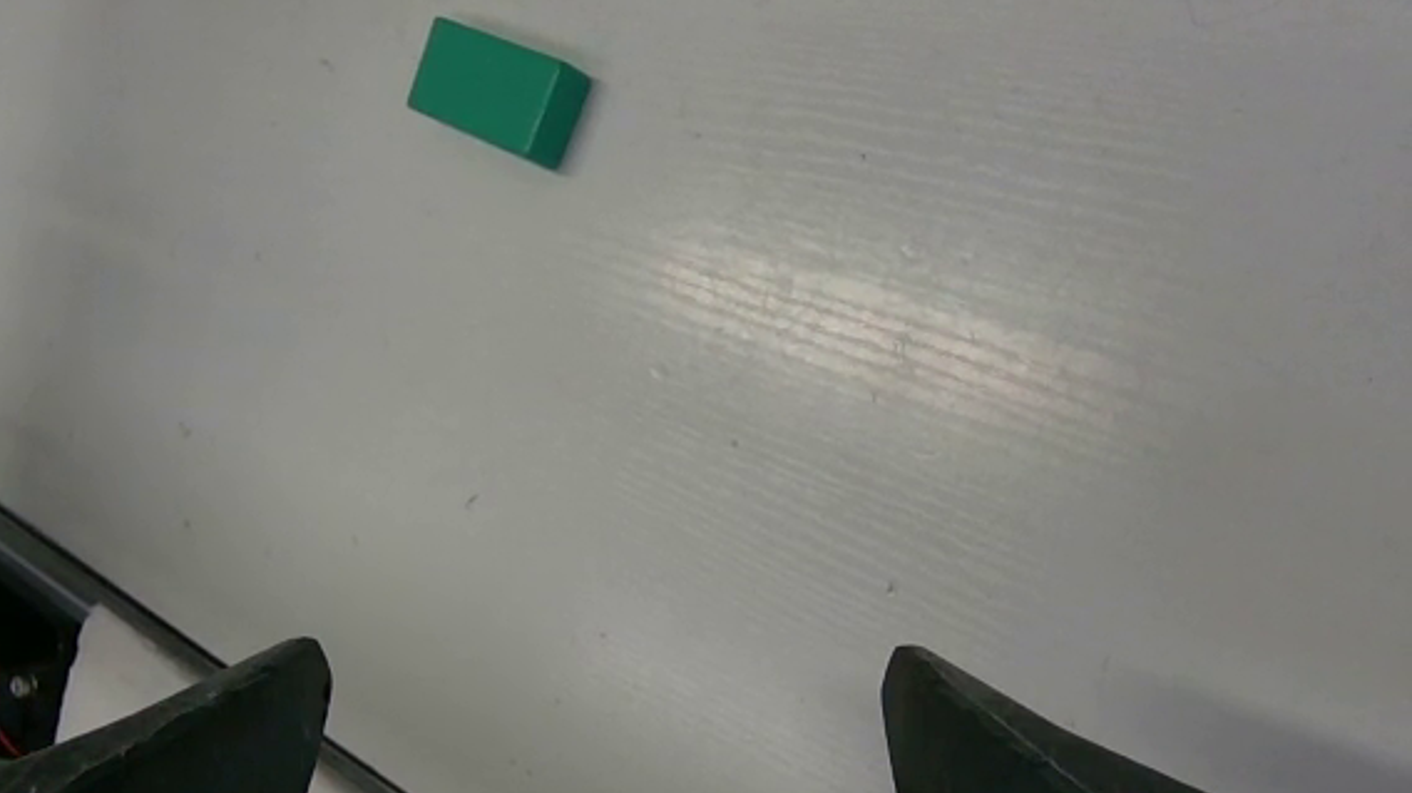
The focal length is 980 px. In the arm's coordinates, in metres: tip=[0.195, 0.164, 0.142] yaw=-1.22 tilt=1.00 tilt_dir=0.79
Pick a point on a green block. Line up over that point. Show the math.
Green block: at (513, 98)
Going straight down, the gripper lands at: (885, 614)
Offset right in the picture ~ -0.109 m
Offset up in the picture ~ 0.153 m
Picture right, in the arm's axes = (cos(yaw), sin(yaw)) = (cos(-1.22), sin(-1.22)) = (0.344, -0.939)
Picture up, in the arm's axes = (-sin(yaw), cos(yaw)) = (0.939, 0.344)
Move = offset right * picture right + offset up * picture up = -0.109 * (0.344, -0.939) + 0.153 * (0.939, 0.344) = (0.106, 0.155) m
Target = tip + move = (0.195, 0.164) + (0.106, 0.155) = (0.301, 0.319) m
Length of the move = sqrt(0.106**2 + 0.155**2) = 0.188 m
Lined up before the move (within 0.02 m)? 0.188 >= 0.02, so no
